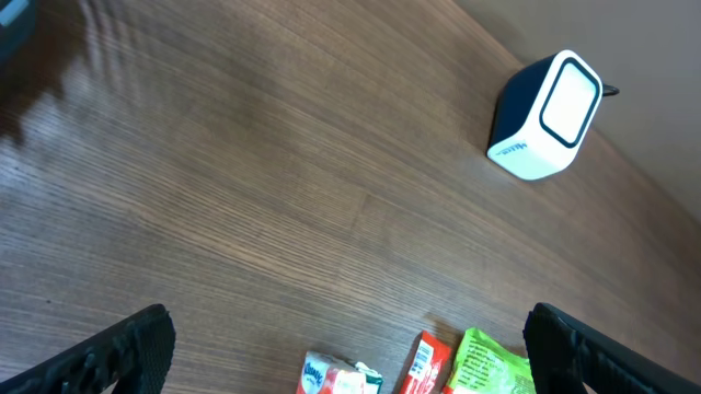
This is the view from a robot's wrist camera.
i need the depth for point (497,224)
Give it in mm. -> 414
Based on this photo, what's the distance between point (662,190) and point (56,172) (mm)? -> 863
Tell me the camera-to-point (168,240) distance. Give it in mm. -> 247
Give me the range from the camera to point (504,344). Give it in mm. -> 392
